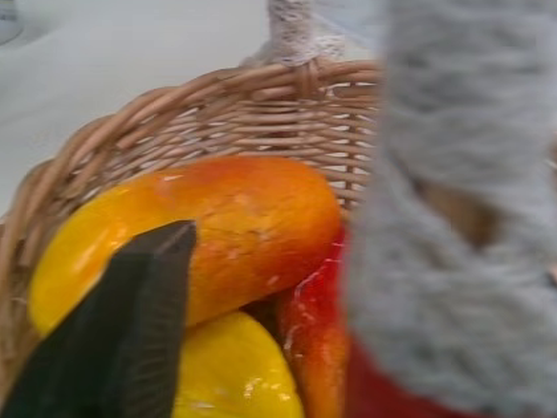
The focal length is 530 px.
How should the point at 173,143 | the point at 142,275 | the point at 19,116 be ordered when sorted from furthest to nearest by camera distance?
the point at 19,116 > the point at 173,143 > the point at 142,275

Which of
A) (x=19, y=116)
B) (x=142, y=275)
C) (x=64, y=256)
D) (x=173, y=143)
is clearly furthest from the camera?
(x=19, y=116)

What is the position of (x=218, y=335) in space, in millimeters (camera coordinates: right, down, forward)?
(-20, 41, 173)

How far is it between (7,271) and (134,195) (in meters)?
0.043

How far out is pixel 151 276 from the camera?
0.076m

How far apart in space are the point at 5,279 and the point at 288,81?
0.136m

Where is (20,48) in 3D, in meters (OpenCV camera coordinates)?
(-0.232, -0.145, 0.462)

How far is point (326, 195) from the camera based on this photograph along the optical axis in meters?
0.193

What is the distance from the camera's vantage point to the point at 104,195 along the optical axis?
0.167 meters

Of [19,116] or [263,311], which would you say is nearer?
[263,311]

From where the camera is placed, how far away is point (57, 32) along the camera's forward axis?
0.486 meters

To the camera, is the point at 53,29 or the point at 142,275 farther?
the point at 53,29

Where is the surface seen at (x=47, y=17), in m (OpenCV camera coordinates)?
(-0.230, -0.190, 0.510)

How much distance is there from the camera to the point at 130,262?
0.261 feet

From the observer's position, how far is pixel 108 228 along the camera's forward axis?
15.7cm

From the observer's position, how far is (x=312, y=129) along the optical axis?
0.243 metres

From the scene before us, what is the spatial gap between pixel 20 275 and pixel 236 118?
10.8 centimetres

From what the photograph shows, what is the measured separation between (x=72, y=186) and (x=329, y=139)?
120mm

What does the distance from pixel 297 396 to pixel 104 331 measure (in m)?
0.114

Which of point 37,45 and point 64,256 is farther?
point 37,45

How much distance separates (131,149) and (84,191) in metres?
0.026

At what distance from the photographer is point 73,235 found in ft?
0.509

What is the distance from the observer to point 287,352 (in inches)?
7.07
